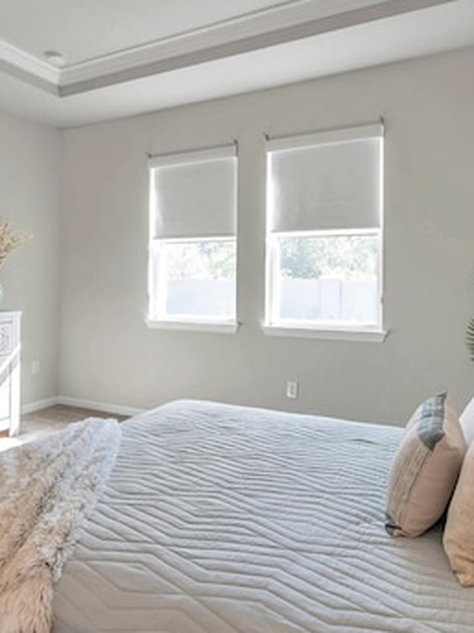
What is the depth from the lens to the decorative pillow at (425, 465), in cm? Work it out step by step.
Edge pixels: (446, 393), (398, 536)
Physical size across the line of sight ≈ 38.1 cm
Size in pixels = √((446 − 398)² + (536 − 393)²) = 151 px
Focal length ≈ 490 px
Depth = focal length × physical size ÷ size in pixels = 490 × 38.1 ÷ 151 = 123.6 cm
